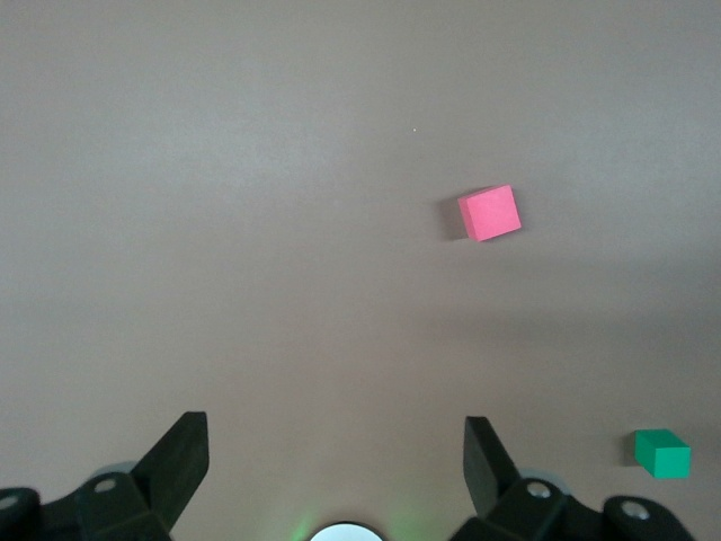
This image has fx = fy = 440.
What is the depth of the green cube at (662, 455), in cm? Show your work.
Actual size ≈ 7.1 cm
Edges: (662, 429), (662, 478)
Size in the image = 478 − 429 = 49 px
Depth = focal length × actual size ÷ size in the image = 440 × 7.1 ÷ 49 = 63.8 cm
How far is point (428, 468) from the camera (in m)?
0.704
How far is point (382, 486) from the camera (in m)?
0.713
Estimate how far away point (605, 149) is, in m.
0.606
